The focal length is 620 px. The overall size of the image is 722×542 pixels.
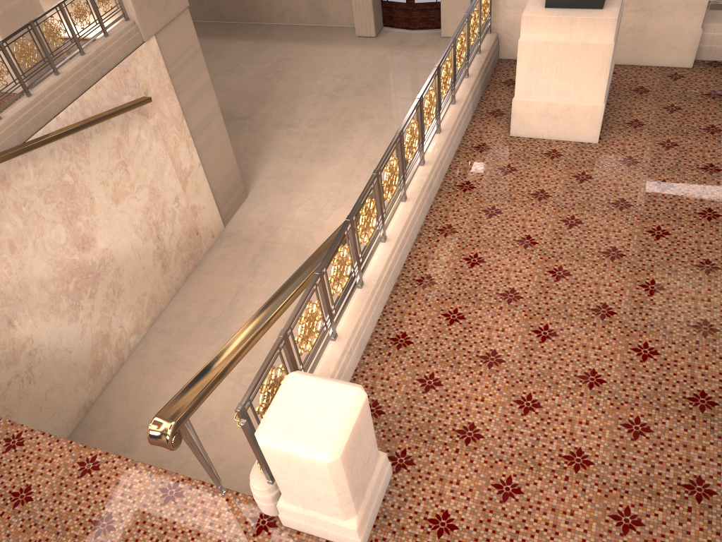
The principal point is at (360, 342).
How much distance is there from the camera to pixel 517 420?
3.40 m

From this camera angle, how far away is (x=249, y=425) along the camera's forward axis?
9.17 feet

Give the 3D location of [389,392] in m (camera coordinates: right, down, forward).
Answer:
(0.17, 0.29, 3.63)

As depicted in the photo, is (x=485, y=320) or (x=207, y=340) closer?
(x=485, y=320)

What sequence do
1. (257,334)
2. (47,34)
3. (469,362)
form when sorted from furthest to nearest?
(47,34)
(469,362)
(257,334)

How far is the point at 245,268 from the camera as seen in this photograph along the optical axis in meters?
9.07

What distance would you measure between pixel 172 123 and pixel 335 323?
5.80m

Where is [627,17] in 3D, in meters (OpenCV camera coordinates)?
(2.33, -2.83, 5.43)

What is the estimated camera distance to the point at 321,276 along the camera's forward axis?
3244 millimetres

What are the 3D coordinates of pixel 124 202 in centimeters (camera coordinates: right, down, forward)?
(-289, -171, 758)

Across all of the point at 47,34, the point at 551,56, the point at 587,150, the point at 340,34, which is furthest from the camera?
the point at 340,34

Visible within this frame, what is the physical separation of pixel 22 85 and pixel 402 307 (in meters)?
4.74

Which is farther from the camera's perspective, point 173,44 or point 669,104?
point 173,44

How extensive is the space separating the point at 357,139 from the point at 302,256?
122 inches

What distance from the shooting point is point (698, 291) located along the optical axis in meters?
3.84

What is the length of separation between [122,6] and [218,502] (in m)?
6.35

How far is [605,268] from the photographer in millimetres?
4065

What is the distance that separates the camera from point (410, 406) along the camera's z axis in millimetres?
3546

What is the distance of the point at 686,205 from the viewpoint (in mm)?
4365

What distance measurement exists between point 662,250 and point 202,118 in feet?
22.1

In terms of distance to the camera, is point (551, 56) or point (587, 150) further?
point (587, 150)

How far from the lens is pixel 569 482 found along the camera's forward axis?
10.3 feet

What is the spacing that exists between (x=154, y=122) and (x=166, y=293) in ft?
7.42
